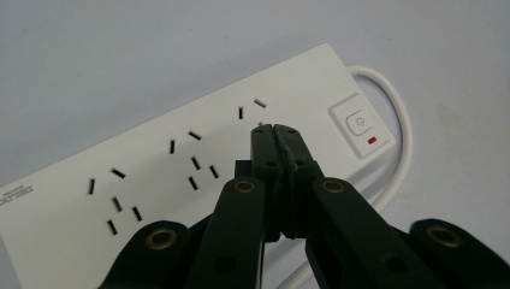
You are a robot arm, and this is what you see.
To centre the power strip in view, should the wrist camera pan left or right? left
Suppose the frame were flipped horizontally; would the power strip then be leftward of the power button at pixel (360,121)? no
